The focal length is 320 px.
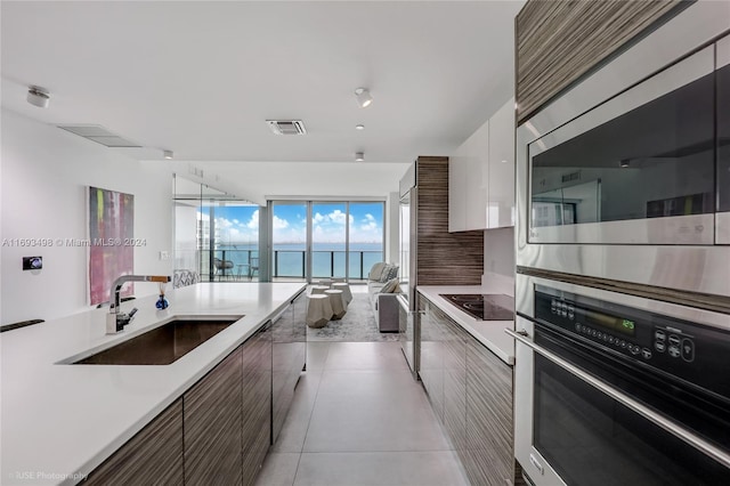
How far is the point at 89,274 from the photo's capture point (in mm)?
3395

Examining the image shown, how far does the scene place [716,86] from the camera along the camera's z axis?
1.72 feet

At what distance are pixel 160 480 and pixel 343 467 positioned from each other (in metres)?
1.38

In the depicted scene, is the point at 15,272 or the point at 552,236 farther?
the point at 15,272

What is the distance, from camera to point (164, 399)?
0.87m

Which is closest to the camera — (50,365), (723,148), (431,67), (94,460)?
(723,148)

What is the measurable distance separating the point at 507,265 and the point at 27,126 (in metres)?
4.31

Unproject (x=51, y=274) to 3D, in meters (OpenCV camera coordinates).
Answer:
(-2.94, 0.29, 2.99)

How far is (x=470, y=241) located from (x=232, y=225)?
5600mm

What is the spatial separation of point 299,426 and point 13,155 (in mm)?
3239

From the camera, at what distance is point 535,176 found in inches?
42.5

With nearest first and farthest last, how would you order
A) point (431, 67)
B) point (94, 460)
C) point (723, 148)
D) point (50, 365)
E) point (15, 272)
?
1. point (723, 148)
2. point (94, 460)
3. point (50, 365)
4. point (431, 67)
5. point (15, 272)

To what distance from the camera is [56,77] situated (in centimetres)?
204

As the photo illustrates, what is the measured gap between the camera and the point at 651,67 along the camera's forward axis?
640 millimetres

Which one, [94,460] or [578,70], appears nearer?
[94,460]

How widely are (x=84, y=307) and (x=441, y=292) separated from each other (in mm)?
3682

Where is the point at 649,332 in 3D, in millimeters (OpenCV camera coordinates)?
(589, 185, 658)

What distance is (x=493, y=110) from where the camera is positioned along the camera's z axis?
2.53 meters

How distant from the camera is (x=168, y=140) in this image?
334cm

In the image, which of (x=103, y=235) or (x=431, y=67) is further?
(x=103, y=235)

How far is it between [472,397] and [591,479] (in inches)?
35.5

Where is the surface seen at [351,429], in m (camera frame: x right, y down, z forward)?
(-0.10, 1.36, 2.32)

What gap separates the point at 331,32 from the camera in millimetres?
1613
